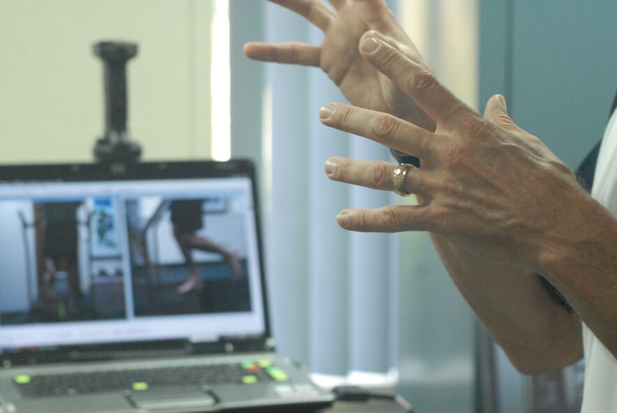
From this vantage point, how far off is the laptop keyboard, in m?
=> About 1.34 m from the camera.
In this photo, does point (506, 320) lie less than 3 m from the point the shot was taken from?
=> yep
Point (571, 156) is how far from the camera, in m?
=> Its depth is about 1.28 m.
